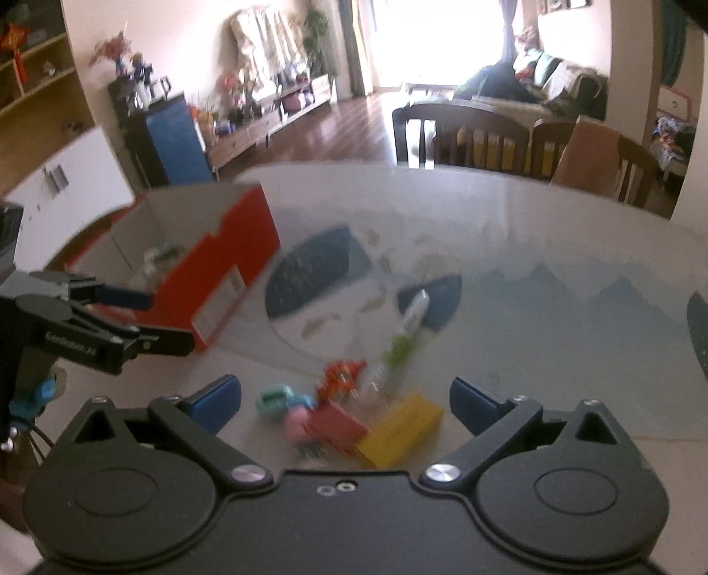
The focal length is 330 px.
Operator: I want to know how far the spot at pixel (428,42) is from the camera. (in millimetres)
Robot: 3286 millimetres
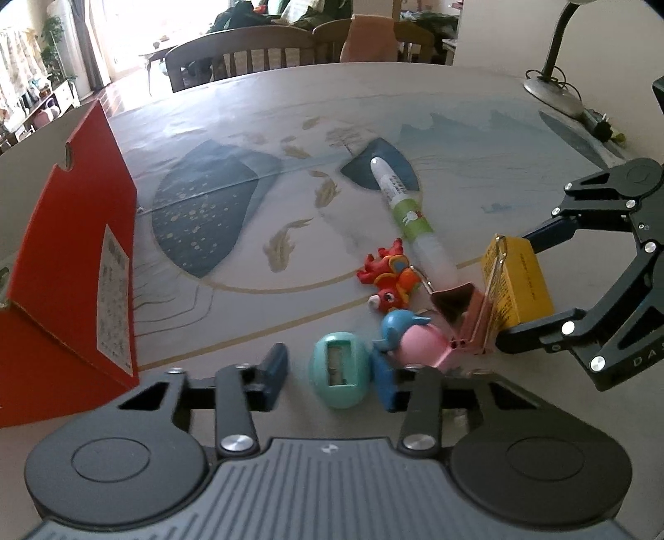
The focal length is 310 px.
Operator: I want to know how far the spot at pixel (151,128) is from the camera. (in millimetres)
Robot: 342 millimetres
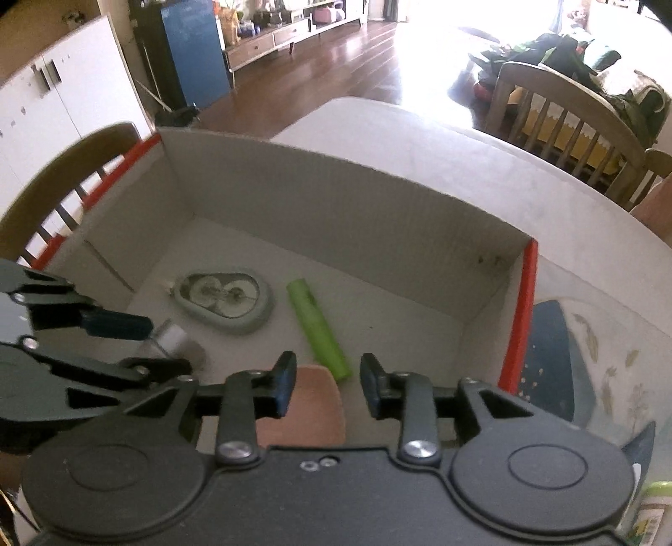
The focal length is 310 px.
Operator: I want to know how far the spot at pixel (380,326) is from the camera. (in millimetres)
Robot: 232 millimetres
